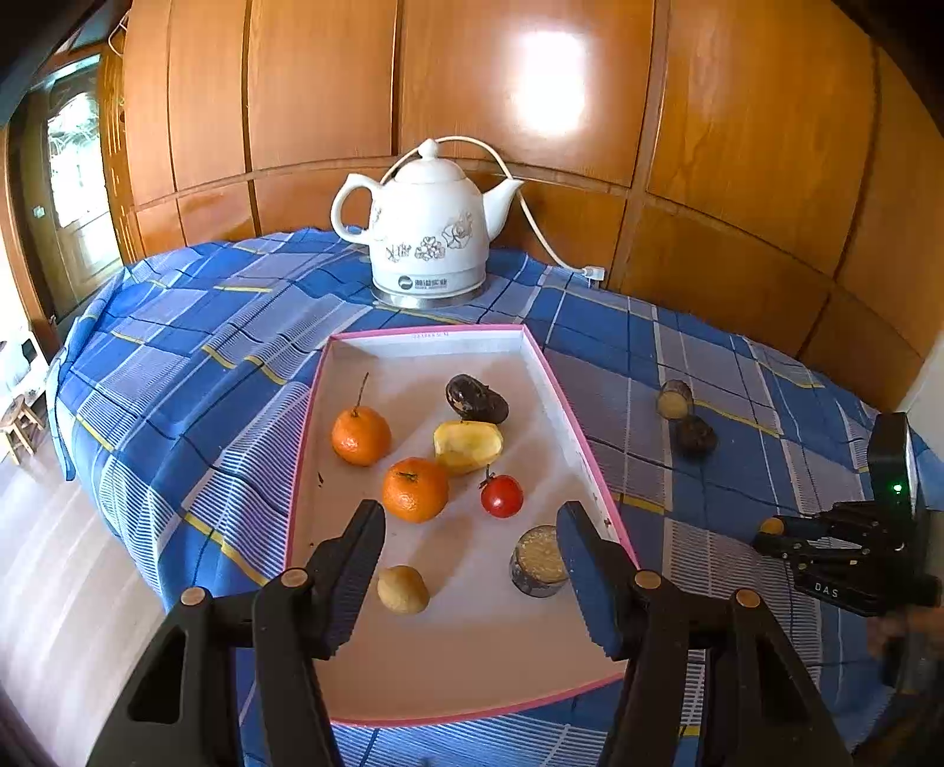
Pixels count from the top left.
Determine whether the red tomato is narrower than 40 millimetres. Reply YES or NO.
YES
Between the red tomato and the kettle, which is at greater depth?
Looks like the kettle.
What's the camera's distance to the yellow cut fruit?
About 231 millimetres.
